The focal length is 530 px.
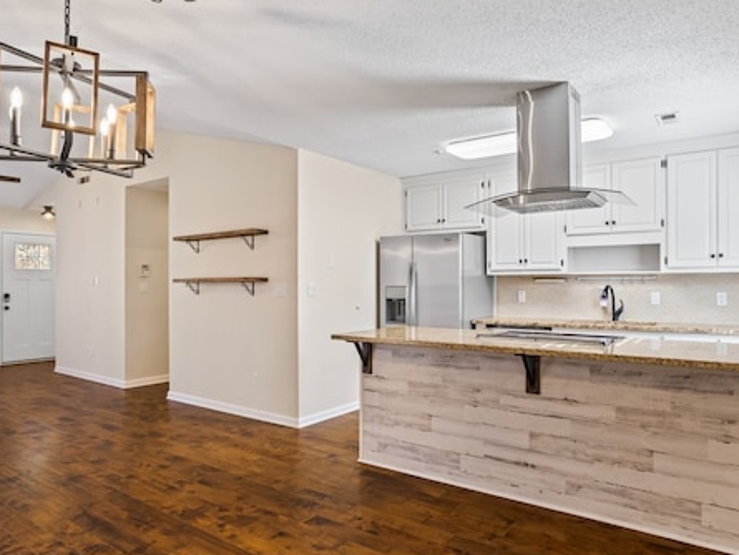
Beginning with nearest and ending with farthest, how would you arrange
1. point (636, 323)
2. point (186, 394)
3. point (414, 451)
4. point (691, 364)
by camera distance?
point (691, 364) → point (414, 451) → point (636, 323) → point (186, 394)

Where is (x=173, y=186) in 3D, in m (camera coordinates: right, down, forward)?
(-2.12, -0.98, 5.63)

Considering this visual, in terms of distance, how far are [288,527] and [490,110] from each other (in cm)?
293

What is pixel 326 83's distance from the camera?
3.37 meters

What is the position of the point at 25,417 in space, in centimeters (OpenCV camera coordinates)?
(-325, 132, 480)

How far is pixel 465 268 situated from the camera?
506 centimetres

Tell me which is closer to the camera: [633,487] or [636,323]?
[633,487]

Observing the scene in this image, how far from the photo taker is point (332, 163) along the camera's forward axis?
199 inches

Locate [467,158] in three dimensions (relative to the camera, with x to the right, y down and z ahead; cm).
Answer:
(86, -106, 485)

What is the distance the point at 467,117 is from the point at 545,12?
142 centimetres

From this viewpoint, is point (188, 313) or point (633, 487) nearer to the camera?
point (633, 487)

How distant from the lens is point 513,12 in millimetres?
2459

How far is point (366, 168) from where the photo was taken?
5.44m

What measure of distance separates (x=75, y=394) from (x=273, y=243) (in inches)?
124

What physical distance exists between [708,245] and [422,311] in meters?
2.38

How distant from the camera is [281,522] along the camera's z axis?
2710 mm

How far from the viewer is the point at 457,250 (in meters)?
5.03

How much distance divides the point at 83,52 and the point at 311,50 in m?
1.32

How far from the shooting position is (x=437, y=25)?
8.54 ft

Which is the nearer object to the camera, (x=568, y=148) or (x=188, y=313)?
(x=568, y=148)

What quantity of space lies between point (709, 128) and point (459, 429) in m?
2.95

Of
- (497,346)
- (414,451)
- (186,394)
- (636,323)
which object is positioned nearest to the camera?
(497,346)

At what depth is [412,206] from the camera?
5852 millimetres
